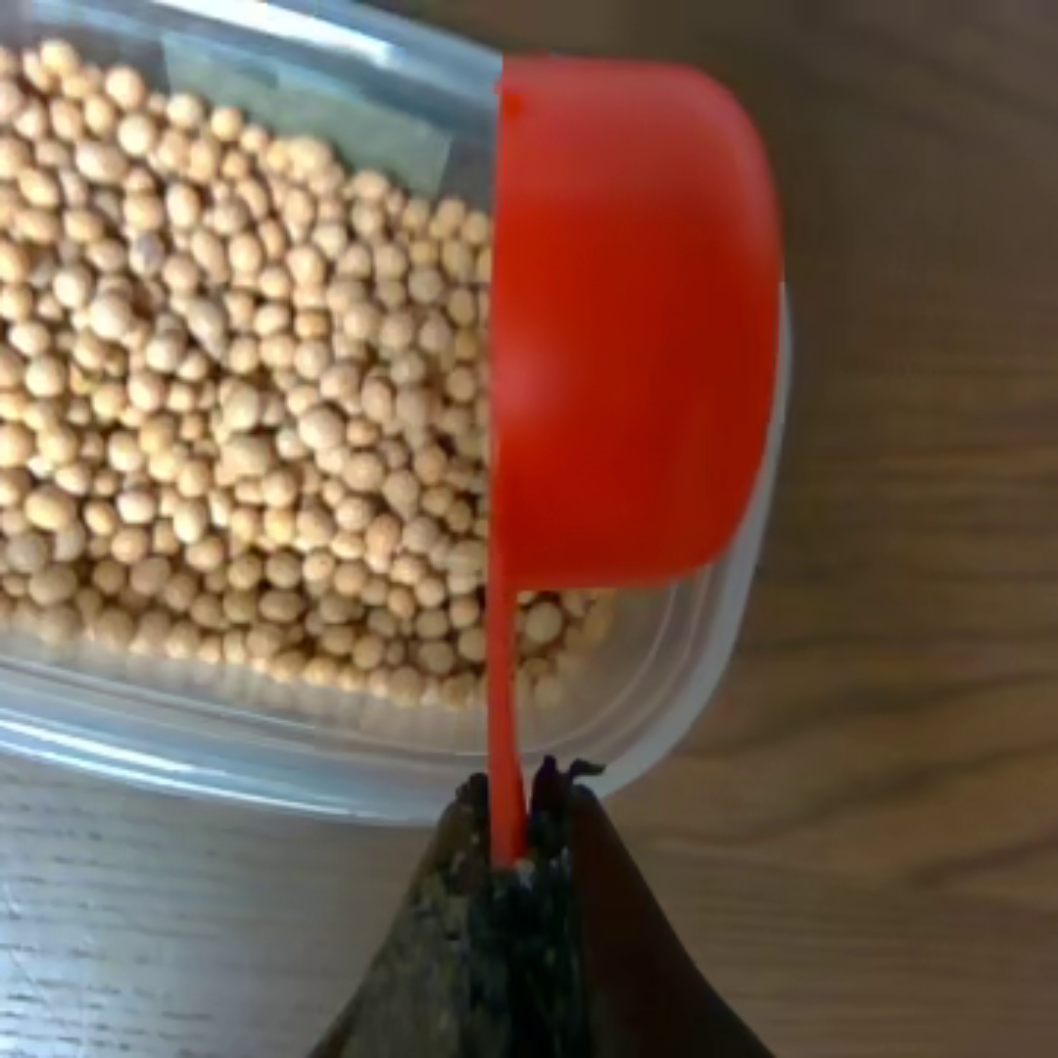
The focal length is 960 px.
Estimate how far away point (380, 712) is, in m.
0.169
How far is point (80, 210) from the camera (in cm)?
14.9
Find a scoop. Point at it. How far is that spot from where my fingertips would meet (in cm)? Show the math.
Where the fingertips would meet: pixel (491, 874), depth ≈ 9.5 cm
Scoop: pixel (636, 274), depth ≈ 9.3 cm
Ahead = object depth - fingertip depth = 9.3 - 9.5 = -0.2 cm
Right of the fingertips ≈ 1.4 cm
Down from the fingertips ≈ -5.9 cm
Total distance = √(ahead² + right² + down²) = √((-0.2)² + 1.4² + (-5.9)²) = 6.1 cm
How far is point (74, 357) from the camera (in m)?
0.151
